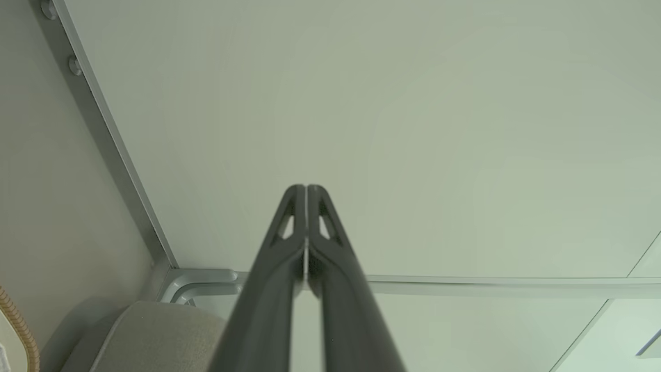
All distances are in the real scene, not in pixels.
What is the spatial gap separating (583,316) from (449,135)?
2.418ft

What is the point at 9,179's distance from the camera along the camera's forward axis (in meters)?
0.477

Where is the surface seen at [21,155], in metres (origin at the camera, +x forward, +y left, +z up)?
(0.497, 0.509, 0.050)

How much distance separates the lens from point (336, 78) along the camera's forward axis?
57.1 centimetres

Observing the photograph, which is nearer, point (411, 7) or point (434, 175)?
point (411, 7)

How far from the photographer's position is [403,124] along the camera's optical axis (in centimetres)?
62.7

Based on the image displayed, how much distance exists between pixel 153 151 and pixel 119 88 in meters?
0.142

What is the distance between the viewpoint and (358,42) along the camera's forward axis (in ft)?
1.751

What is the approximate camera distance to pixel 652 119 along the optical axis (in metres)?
0.599

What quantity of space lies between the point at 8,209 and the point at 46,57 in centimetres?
27.8

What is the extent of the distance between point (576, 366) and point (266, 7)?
138.8cm

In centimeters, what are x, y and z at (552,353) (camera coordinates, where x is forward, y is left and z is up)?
(110.8, -69.2, -52.2)

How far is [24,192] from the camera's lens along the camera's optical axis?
50.6 cm

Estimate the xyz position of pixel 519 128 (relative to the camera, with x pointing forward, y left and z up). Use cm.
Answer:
(62.2, -33.3, 10.3)

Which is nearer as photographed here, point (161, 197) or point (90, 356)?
point (90, 356)

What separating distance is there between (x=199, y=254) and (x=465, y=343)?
0.843 metres

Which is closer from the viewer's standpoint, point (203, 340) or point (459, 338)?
point (203, 340)

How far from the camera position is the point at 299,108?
60.7cm

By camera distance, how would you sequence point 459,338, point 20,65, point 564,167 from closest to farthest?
1. point 20,65
2. point 564,167
3. point 459,338

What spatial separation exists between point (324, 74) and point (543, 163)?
0.445 m

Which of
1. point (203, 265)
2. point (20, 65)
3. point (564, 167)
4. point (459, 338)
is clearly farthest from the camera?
point (459, 338)

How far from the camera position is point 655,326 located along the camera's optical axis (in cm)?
99.3

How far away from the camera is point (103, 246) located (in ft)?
2.309
